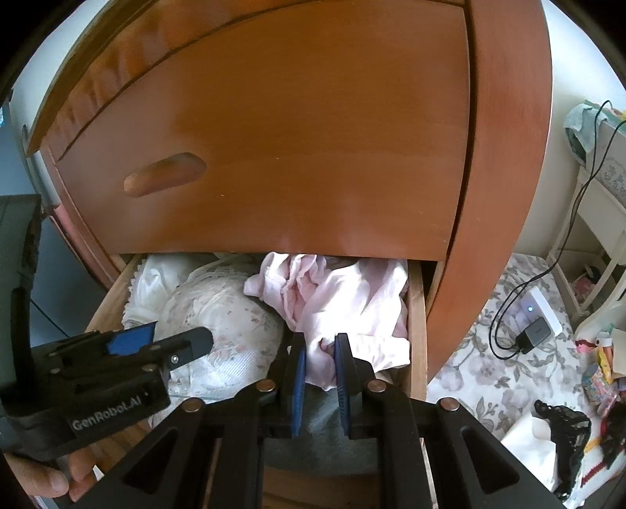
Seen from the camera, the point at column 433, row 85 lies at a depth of 68 mm.
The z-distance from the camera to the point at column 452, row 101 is 71 mm.
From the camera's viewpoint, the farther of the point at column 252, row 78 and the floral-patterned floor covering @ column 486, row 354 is the floral-patterned floor covering @ column 486, row 354.
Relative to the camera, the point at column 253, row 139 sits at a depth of 106 mm.
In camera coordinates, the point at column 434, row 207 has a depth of 114 mm.
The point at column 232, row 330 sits 159 mm from the camera.
